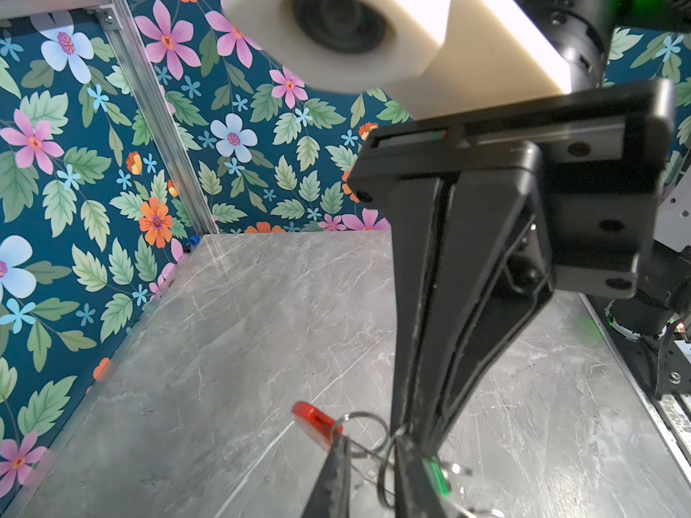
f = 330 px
Q1. How far away from the viewer does the spot at pixel 267,275 sit? Use a full sentence.
A1. The spot at pixel 267,275 is at a depth of 623 mm.

Q2. camera to the spot at pixel 220,396 distance pls
Use a full sentence.
A2. The camera is separated from the spot at pixel 220,396 by 451 mm.

Q3. From the camera's point of view, is the spot at pixel 584,483 more than 700 mm away?
A3. No.

Q4. Could you estimate how far the spot at pixel 617,433 is from the camera? Use a full sentence.
A4. From the viewpoint of this photo, the spot at pixel 617,433 is 342 mm away.

